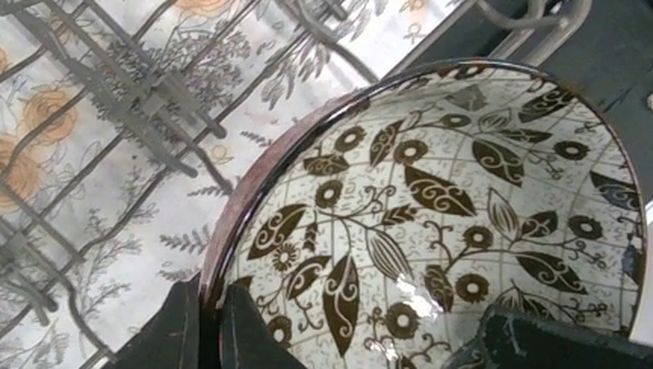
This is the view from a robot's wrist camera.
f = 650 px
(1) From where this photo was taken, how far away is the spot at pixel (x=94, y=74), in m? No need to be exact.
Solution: Approximately 0.32 meters.
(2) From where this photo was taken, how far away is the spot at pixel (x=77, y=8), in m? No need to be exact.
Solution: Approximately 0.31 meters.
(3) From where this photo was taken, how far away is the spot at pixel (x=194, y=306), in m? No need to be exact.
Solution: Approximately 0.12 meters.
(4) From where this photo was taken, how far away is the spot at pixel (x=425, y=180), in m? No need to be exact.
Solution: Approximately 0.19 meters.
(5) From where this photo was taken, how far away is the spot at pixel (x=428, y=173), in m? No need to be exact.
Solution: Approximately 0.19 meters.
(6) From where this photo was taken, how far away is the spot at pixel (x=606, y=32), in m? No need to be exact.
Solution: Approximately 0.37 meters.
